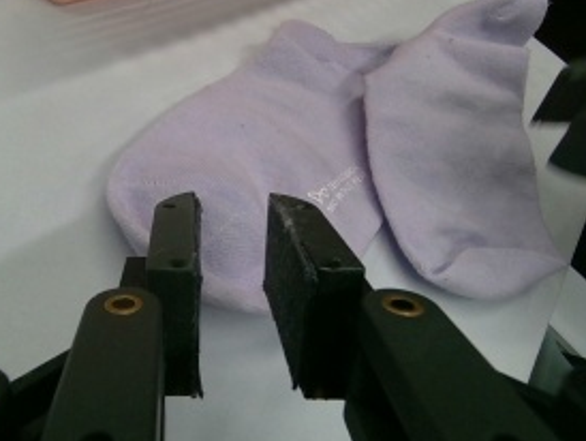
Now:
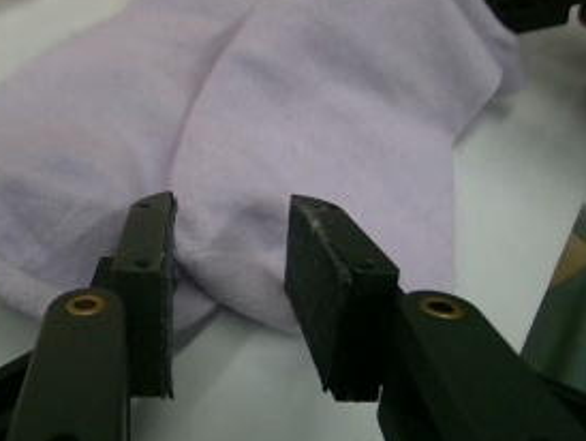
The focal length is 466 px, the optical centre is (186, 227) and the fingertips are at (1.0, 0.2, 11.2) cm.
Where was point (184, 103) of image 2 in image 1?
[292, 153]
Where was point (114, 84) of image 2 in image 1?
[240, 132]
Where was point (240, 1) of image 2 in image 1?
[328, 78]
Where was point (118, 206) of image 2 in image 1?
[257, 226]
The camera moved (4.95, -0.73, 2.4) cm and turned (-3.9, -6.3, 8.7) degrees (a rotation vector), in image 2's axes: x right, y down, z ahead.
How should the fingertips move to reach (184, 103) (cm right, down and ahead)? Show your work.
In image 1: (292, 153)
Lens distortion: small
With the camera's turn undone = (292, 153) rotated by (3.9, 6.3, -8.7) degrees = (334, 97)
Disparity in x = 334 − 184 = 150 px
Pixels from centre = 334 − 186 = 148 px
Depth = (focal length × move right − pixels from centre × move ahead) / disparity = (466 × 4.95 − 148 × 2.4) / 150 = (2306.7 − 355.2) / 150 = 1951.5 / 150 = 13.0 cm
Right of the camera = (x − centre x) × depth / focal length = (184 − 186) × 13.0 / 466 = -0.1 cm
Down from the camera = (y − centre y) × depth / focal length = (103 − 227) × 13.0 / 466 = -3.5 cm
Offset = (right, down, depth) − fingertips = (-0.1, -3.5, 13.0) − (1.0, 0.2, 11.2) = (-1.1, -3.7, 1.8) cm
If I closed now, would that point be between the fingertips? no
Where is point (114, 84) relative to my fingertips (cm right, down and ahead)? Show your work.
In image 1: (240, 132)
Lens distortion: small
With the camera's turn undone = (240, 132) rotated by (3.9, 6.3, -8.7) degrees = (276, 85)
Disparity in x = 276 − 114 = 162 px
Pixels from centre = 276 − 186 = 90 px
Depth = (focal length × move right − pixels from centre × move ahead) / disparity = (466 × 4.95 − 90 × 2.4) / 162 = (2306.7 − 216) / 162 = 2090.7 / 162 = 12.9 cm
Right of the camera = (x − centre x) × depth / focal length = (114 − 186) × 12.9 / 466 = -2.0 cm
Down from the camera = (y − centre y) × depth / focal length = (84 − 227) × 12.9 / 466 = -4.0 cm
Offset = (right, down, depth) − fingertips = (-2.0, -4.0, 12.9) − (1.0, 0.2, 11.2) = (-3.0, -4.2, 1.7) cm
If I closed now, would that point be between the fingertips? no
